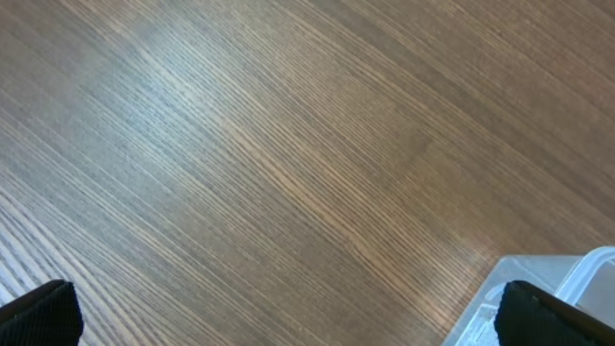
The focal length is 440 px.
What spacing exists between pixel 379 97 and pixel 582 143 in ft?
0.524

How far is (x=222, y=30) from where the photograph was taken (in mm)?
317

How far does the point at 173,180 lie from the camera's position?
30.1cm

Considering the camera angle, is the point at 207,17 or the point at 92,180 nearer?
the point at 92,180

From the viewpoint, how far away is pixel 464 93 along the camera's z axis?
333 millimetres

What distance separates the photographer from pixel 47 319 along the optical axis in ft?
0.273

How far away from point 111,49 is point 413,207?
243 mm

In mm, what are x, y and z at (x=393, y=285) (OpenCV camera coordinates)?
(59, 77, 310)

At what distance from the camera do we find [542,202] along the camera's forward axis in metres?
0.329

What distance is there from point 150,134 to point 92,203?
0.198 feet

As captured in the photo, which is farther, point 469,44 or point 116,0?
point 469,44

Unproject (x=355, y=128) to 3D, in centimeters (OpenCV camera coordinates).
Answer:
(3.4, -3.2, 32.0)

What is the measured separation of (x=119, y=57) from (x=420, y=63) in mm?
221

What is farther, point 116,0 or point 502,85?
point 502,85

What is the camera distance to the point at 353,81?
32.4cm

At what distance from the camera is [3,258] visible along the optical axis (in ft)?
0.929

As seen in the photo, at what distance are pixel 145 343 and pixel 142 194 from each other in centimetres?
9.7

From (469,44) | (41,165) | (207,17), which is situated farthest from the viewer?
(469,44)

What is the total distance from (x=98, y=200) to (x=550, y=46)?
35.4cm

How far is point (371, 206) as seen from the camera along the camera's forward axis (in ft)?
1.033

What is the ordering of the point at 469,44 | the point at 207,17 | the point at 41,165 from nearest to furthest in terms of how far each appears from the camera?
the point at 41,165, the point at 207,17, the point at 469,44

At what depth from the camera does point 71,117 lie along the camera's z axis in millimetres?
298

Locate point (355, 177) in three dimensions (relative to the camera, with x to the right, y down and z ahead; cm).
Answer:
(3.3, 0.3, 31.6)
